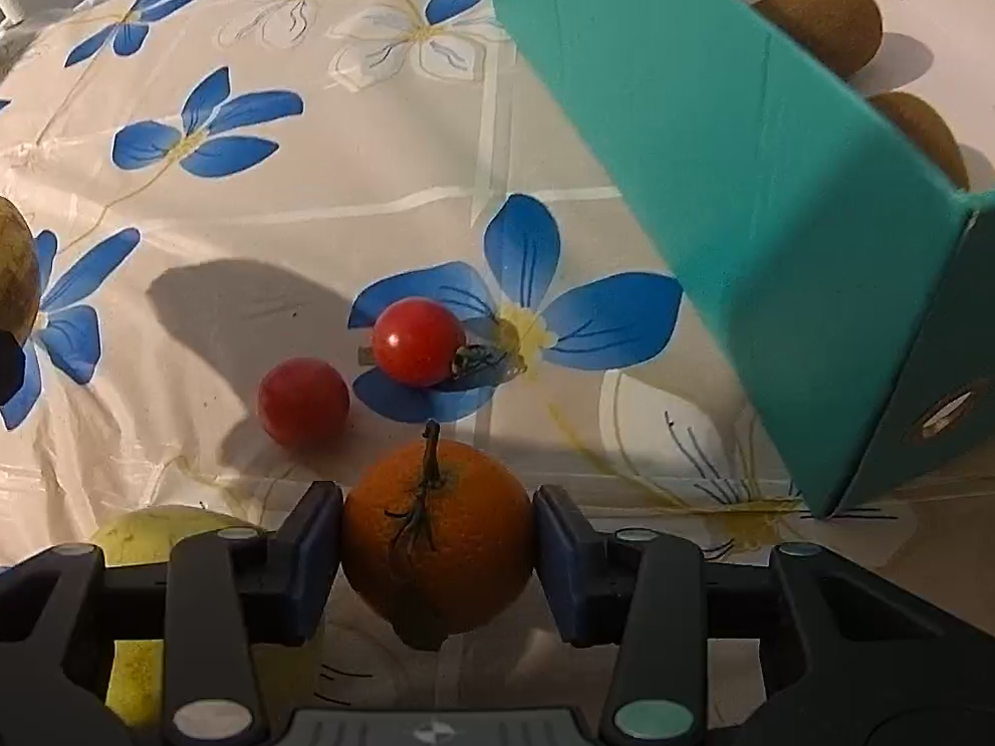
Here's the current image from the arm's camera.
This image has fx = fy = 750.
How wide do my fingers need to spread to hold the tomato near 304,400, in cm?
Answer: Somewhere near 2.7 centimetres.
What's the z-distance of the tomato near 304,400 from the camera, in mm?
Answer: Looks like 210 millimetres.
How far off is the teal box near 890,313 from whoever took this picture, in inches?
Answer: The depth is 4.6 inches.
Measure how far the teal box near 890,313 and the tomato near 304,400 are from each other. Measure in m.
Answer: Somewhere around 0.152 metres.
